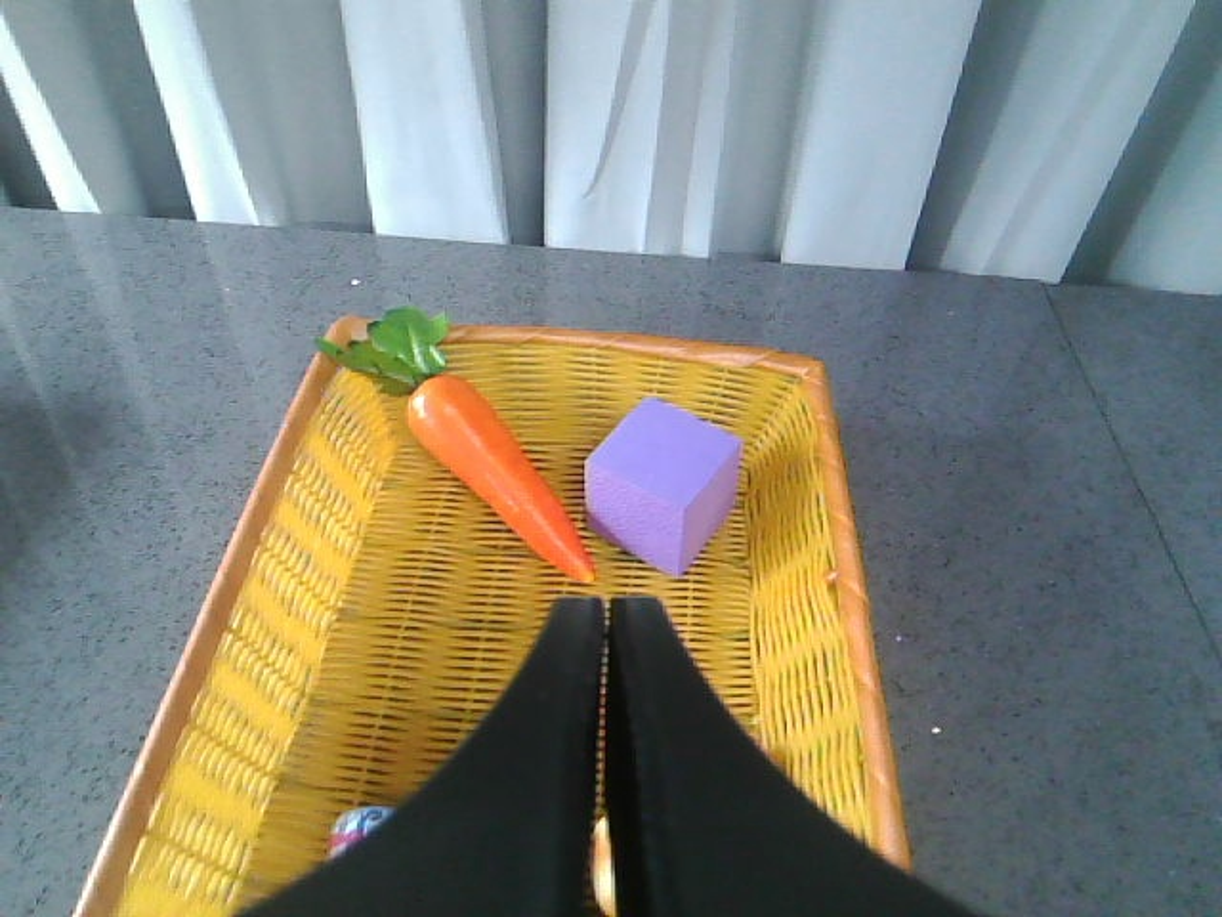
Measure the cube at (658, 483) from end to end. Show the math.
Real size ≈ 8.0 cm
Edge pixels: (623, 546), (697, 417)
Size in the image = √((697 − 623)² + (546 − 417)²) = 149 px
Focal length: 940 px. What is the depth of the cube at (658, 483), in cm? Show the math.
Depth = focal length × real size ÷ size in the image = 940 × 8.0 ÷ 149 = 50.5 cm
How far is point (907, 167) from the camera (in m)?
0.656
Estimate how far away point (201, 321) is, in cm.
63.9
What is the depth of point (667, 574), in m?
0.506
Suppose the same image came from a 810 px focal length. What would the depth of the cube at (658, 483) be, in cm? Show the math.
Depth = focal length × real size ÷ size in the image = 810 × 8.0 ÷ 149 = 43.5 cm
